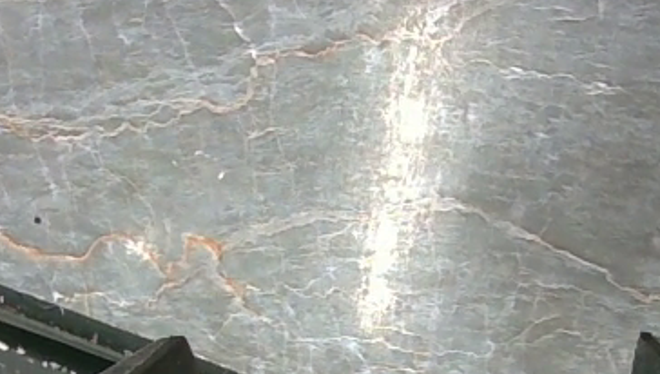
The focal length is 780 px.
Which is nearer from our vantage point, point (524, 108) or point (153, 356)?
point (153, 356)

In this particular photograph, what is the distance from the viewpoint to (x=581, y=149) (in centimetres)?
19.5

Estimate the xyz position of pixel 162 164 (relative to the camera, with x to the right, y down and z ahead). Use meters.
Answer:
(-0.051, -0.006, 0.253)

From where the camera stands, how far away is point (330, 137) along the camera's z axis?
226mm

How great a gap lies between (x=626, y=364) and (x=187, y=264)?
138 millimetres

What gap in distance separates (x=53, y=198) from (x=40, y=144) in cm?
1.8

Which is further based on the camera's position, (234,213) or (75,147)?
(75,147)

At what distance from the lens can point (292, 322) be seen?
243 millimetres

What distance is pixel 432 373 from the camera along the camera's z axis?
0.225 m

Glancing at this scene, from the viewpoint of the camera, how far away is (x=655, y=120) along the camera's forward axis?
18.6 centimetres

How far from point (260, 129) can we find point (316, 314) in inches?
2.27

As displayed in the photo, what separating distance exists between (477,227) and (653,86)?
0.191 ft

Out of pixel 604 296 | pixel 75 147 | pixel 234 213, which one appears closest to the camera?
pixel 604 296

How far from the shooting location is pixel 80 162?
0.267 m

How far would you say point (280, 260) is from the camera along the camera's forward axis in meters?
0.240

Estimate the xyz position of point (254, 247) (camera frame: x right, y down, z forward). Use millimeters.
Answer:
(-22, 19, 243)

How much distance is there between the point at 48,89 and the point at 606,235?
0.181 meters

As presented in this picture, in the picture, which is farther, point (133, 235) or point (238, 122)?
point (133, 235)

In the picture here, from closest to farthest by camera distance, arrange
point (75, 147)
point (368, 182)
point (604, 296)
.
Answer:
point (604, 296) < point (368, 182) < point (75, 147)

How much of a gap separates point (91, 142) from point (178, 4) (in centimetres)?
5.6

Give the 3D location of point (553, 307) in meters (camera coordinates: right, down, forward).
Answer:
(0.061, 0.033, 0.205)

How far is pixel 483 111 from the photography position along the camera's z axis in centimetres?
20.5

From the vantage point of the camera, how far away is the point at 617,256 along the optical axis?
196 millimetres
